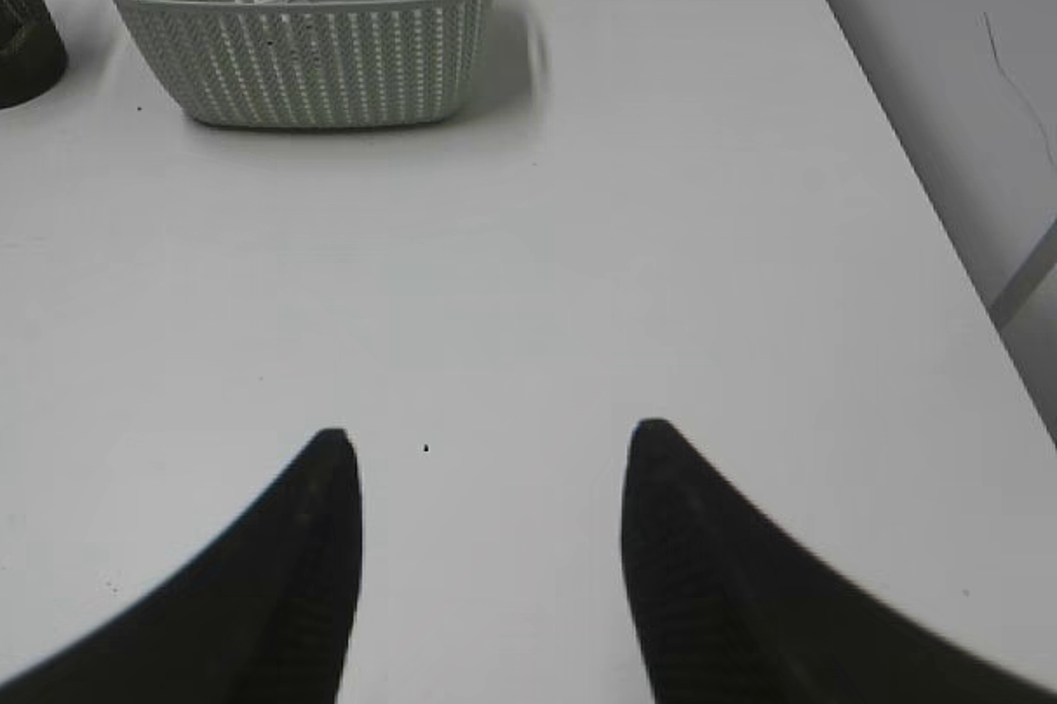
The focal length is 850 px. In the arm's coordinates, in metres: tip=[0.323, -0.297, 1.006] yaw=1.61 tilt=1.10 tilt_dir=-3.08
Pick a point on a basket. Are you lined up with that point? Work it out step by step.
Basket: at (269, 28)
Going straight down, the gripper lands: below the picture
Error right in the picture ≈ -0.112 m
Error up in the picture ≈ 0.329 m
Picture right, in the arm's axes = (cos(yaw), sin(yaw)) = (cos(1.61), sin(1.61)) = (-0.039, 0.999)
Picture up, in the arm's axes = (-sin(yaw), cos(yaw)) = (-0.999, -0.039)
Move = error right * picture right + error up * picture up = -0.112 * (-0.039, 0.999) + 0.329 * (-0.999, -0.039) = (-0.324, -0.125) m
New position = tip + move = (0.323, -0.297) + (-0.324, -0.125) = (-0.001, -0.422) m
Length of the move = sqrt((-0.324)^2 + (-0.125)^2) = 0.347 m
Lined up (within 0.02 m)? 0.347 >= 0.02, so no
